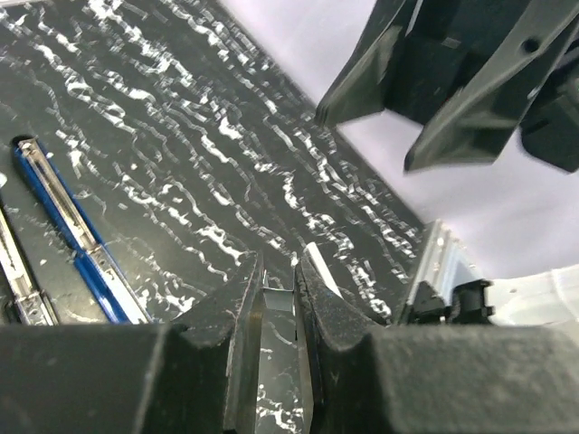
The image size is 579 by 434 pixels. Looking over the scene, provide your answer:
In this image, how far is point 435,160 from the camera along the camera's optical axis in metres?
0.19

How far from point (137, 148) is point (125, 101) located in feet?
0.25

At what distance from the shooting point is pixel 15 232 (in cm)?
34.4

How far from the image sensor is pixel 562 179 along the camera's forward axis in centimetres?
63.8

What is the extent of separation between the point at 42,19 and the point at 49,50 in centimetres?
5.2

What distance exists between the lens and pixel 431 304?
0.61m

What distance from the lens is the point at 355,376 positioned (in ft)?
0.13

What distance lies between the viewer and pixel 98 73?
18.77 inches

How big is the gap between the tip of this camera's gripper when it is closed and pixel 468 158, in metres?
0.13

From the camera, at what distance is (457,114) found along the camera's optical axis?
0.567 feet

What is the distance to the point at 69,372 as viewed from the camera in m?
0.03

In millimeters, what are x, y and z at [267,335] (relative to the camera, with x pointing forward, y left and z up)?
(452, 20, -149)

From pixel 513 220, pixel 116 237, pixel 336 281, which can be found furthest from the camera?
pixel 513 220

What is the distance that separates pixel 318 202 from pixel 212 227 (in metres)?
0.21

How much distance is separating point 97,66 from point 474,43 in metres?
0.47

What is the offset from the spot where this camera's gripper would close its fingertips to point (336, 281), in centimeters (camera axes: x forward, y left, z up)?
(40.7, -8.5, -7.9)

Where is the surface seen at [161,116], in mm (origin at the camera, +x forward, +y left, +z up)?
(505, 174, 147)

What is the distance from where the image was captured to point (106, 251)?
0.36 meters

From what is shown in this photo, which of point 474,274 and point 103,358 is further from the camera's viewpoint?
point 474,274

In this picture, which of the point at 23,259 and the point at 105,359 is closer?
the point at 105,359

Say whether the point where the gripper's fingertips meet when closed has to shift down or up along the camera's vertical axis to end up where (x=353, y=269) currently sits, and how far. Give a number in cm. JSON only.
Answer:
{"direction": "down", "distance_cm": 6.5}

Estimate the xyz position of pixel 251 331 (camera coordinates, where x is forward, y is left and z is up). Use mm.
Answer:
(91, 8, -29)

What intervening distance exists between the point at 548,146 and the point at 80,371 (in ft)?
1.13

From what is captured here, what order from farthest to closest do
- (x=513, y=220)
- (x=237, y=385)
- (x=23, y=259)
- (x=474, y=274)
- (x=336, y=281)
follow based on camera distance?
(x=474, y=274), (x=513, y=220), (x=336, y=281), (x=23, y=259), (x=237, y=385)

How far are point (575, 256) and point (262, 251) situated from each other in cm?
65.2

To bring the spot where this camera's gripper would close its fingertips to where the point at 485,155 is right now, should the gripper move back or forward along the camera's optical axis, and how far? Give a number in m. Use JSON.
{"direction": "forward", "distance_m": 0.058}

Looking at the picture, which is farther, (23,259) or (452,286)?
(452,286)
